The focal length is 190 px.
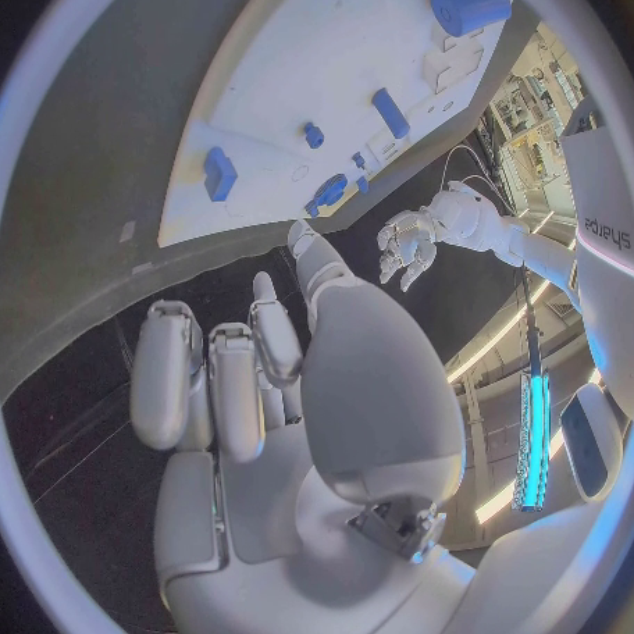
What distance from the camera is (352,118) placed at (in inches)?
5.20

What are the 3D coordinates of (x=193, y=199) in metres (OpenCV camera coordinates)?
(-0.102, -0.078, 0.124)

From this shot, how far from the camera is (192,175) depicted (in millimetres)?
103

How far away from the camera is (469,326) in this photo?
114.1 centimetres

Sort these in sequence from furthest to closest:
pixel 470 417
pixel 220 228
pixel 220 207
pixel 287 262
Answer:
1. pixel 470 417
2. pixel 287 262
3. pixel 220 228
4. pixel 220 207

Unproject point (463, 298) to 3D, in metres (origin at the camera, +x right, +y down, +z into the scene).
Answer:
(1.046, -0.101, 1.095)

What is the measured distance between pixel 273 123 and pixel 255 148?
0.03 meters

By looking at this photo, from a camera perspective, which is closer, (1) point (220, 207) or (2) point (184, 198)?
(2) point (184, 198)

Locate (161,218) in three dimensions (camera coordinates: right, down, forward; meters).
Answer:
(-0.130, -0.065, 0.116)

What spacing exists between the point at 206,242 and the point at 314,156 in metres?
0.15

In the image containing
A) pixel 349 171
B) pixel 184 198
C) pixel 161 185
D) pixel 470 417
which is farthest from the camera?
pixel 470 417

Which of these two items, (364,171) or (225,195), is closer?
(225,195)

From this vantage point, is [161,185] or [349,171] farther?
[349,171]

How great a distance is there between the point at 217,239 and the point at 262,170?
0.11 metres

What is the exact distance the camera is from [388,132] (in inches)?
7.71

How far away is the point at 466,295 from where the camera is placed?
1088mm

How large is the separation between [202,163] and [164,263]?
121 millimetres

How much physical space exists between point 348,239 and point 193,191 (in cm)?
96.6

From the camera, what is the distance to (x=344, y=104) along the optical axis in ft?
0.36

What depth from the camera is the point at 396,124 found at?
0.12m

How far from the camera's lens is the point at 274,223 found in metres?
0.30

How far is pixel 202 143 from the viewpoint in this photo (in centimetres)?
8.6

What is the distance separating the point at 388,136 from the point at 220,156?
231 mm
